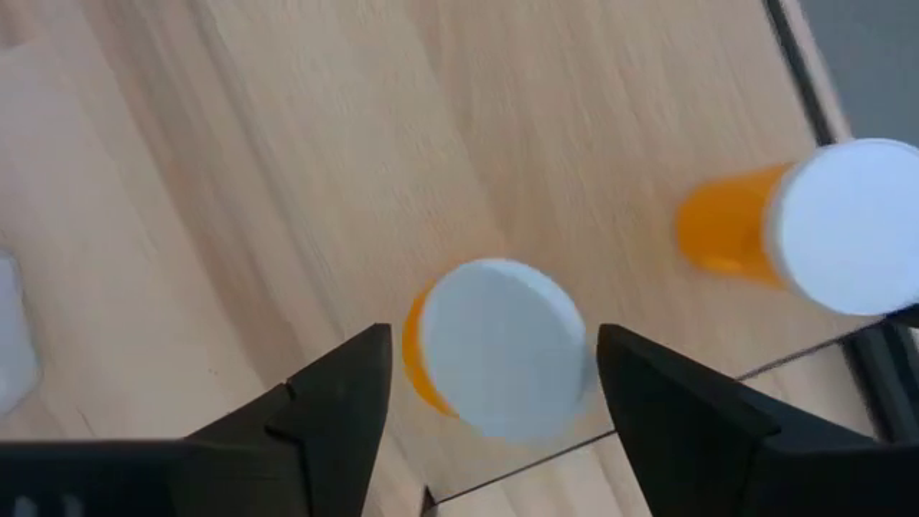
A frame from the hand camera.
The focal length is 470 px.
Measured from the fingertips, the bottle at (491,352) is 2.0 cm away.
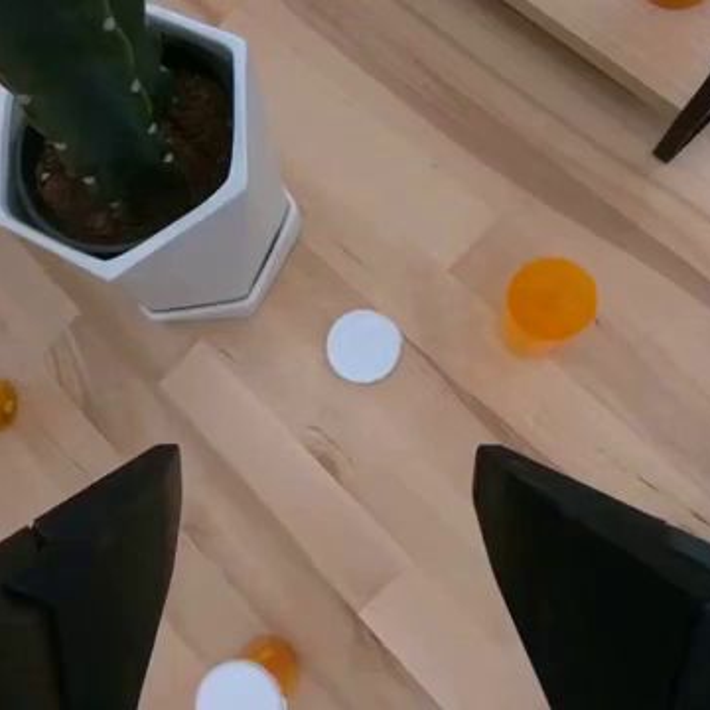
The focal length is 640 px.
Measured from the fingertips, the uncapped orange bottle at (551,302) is 24.4 cm away.
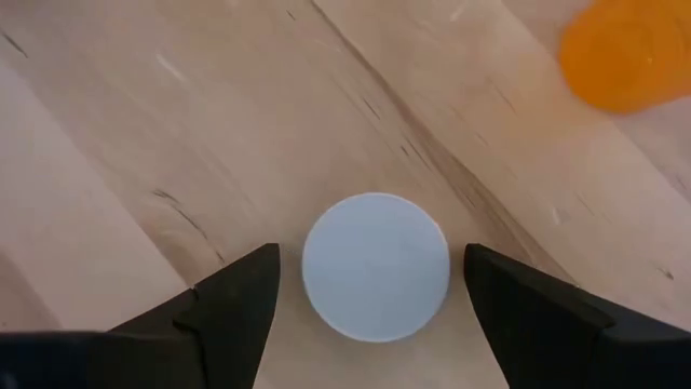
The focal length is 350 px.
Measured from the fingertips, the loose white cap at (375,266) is 0.5 cm away.
